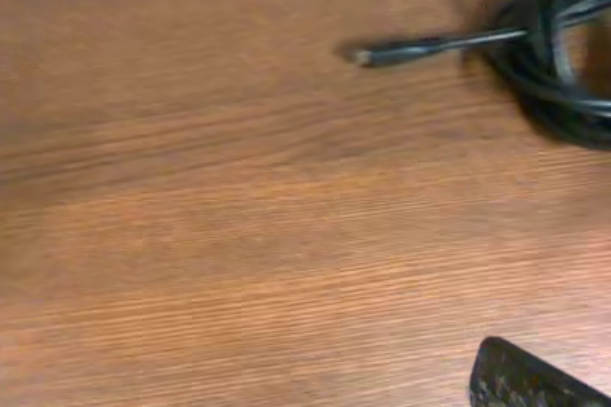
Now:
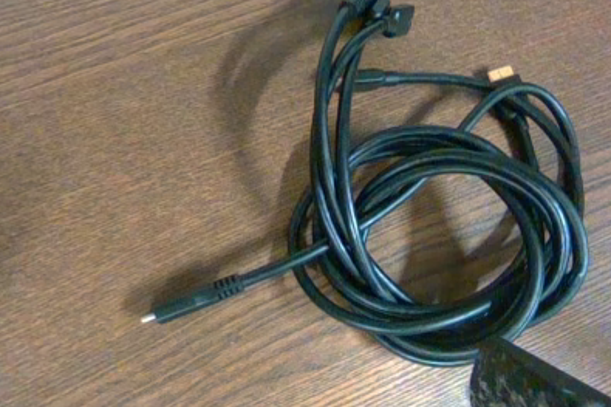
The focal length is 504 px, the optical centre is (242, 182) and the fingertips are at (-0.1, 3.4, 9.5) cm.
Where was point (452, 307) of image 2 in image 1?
out of view
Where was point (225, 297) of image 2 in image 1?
[430, 51]
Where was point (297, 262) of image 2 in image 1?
[499, 37]
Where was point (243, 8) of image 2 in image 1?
out of view
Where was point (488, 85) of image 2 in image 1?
out of view
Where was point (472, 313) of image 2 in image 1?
out of view
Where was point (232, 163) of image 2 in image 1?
out of view
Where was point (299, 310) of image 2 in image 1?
[479, 92]
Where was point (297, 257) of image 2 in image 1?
[500, 33]
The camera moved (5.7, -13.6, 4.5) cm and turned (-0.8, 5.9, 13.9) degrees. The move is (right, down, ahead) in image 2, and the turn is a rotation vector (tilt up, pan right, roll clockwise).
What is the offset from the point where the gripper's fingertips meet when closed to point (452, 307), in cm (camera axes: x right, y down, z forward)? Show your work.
In image 1: out of view, so can't triangulate
Depth by eye ≈ 21.0 cm
Right of the camera = (x - centre x) * depth / focal length = (452 - 242) * 21.0 / 504 = 8.8 cm
Down from the camera = (y - centre y) * depth / focal length = (307 - 182) * 21.0 / 504 = 5.2 cm
Offset = (right, down, depth) - fingertips = (8.8, 5.2, 21.0) - (-0.1, 3.4, 9.5) = (8.9, 1.8, 11.5) cm
Would closing now pinch that exact spot? no
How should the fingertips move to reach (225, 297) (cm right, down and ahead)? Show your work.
In image 1: (430, 51)
Lens distortion: small
With the camera's turn undone = (430, 51) rotated by (0.8, -5.9, -13.9) degrees = (338, 13)
Parallax in y = 13 - 297 = -284 px
Pixels from centre = 13 - 182 = -169 px
Depth = (focal length * move down - pixels from centre * move ahead) / parallax = (504 * (-13.6) - (-169) * 4.5) / (-284) = (-6854.4 - (-760.5)) / (-284) = -6093.9 / (-284) = 21.5 cm
Right of the camera = (x - centre x) * depth / focal length = (225 - 242) * 21.5 / 504 = -0.7 cm
Down from the camera = (y - centre y) * depth / focal length = (297 - 182) * 21.5 / 504 = 4.9 cm
Offset = (right, down, depth) - fingertips = (-0.7, 4.9, 21.5) - (-0.1, 3.4, 9.5) = (-0.6, 1.5, 12.0) cm
Would closing now pinch that exact spot? no
